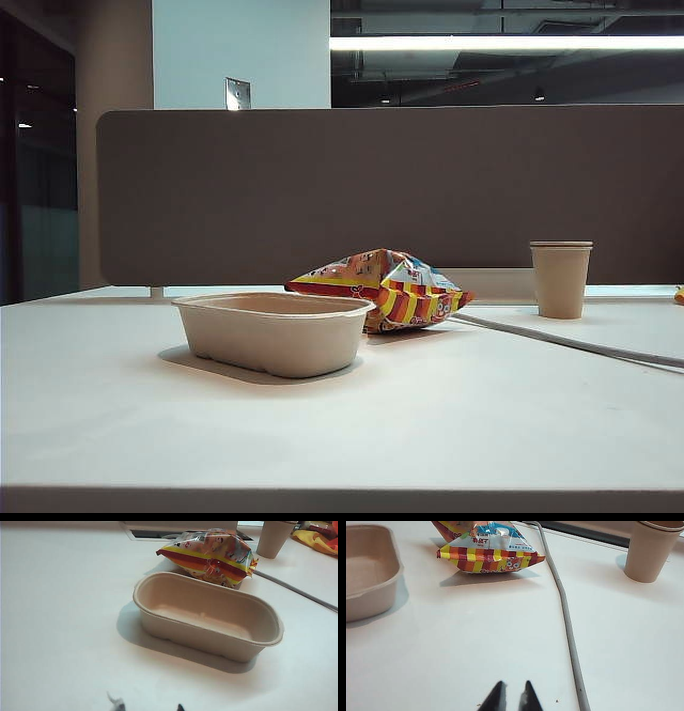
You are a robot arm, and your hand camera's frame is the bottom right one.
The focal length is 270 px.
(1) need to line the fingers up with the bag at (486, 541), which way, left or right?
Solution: left
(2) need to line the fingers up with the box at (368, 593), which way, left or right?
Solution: left
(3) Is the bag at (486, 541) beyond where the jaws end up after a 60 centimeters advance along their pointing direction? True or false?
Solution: False.
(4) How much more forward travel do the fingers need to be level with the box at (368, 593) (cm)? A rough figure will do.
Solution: 17 centimeters in the pointing direction.
